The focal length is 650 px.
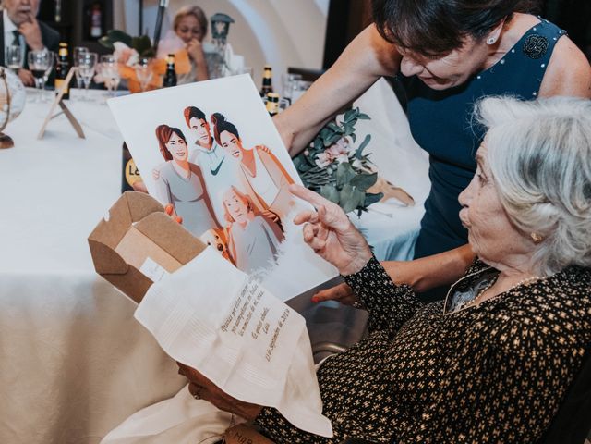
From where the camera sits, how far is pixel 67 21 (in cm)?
649

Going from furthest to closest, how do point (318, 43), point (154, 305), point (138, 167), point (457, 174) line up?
point (318, 43)
point (457, 174)
point (138, 167)
point (154, 305)

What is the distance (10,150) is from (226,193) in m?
1.00

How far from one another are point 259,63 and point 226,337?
6106 mm

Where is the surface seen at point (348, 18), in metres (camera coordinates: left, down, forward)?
(-0.54, -2.04, 6.54)

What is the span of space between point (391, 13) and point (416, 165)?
1107mm

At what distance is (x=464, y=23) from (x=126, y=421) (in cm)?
105

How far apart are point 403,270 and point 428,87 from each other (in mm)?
478

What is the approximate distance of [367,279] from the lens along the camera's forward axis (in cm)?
138

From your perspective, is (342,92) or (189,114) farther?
(342,92)

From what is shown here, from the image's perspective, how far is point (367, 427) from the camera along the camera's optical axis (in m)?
1.14

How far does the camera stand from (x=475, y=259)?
53.9 inches

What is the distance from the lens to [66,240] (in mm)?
1399

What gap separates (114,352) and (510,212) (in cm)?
85

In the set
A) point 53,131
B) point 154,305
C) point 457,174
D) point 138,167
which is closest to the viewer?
point 154,305

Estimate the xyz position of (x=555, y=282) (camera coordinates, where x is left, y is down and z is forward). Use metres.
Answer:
(-0.41, 0.09, 1.01)

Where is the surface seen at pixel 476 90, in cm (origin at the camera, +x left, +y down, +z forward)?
(-43, -31, 153)

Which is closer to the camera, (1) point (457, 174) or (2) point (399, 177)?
(1) point (457, 174)

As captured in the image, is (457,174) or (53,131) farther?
(53,131)

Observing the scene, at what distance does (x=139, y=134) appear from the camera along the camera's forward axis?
130 centimetres

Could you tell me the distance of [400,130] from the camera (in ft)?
8.71

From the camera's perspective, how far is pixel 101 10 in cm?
662

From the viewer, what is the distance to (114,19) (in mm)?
6664
